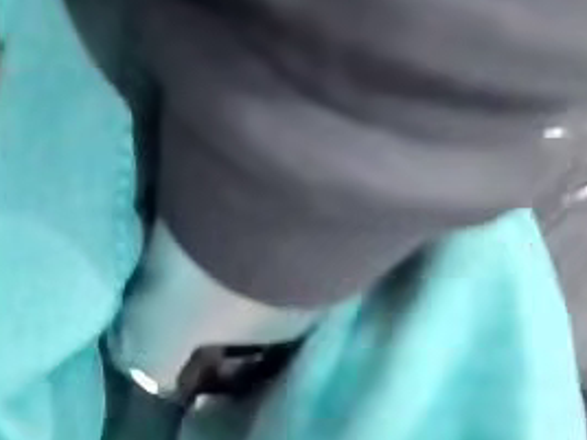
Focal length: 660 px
Does the spot at (x=215, y=338) lie beyond 130 mm of the camera? Return a boolean.

False

What depth would a depth sensor at the camera report for the spot at (x=202, y=228)? (Unit: millimeters) Roughly is fine.

73 mm.

Find the distance between the spot at (x=474, y=53) and the camera. (Unit: millimeters) Roughly is fine.

61 mm.

Report the point-to-point distance between the spot at (x=384, y=202) and the spot at (x=202, y=228). (Unit: millimeters) Roughly is fine.

19 mm.

From the camera, how far is the spot at (x=143, y=263)? (Unit: millimeters) Roughly is fine.

79 mm.

Determine the distance from the spot at (x=143, y=263) to the spot at (x=474, y=53). (Unit: millimeters) Roughly is fine.

43 mm.

The spot at (x=478, y=189) is less than 30 mm from camera, true? Return a boolean.

False

How far is the spot at (x=384, y=202) from where the picture was taken? (Unit: millimeters) Roughly is fine.

69 mm.

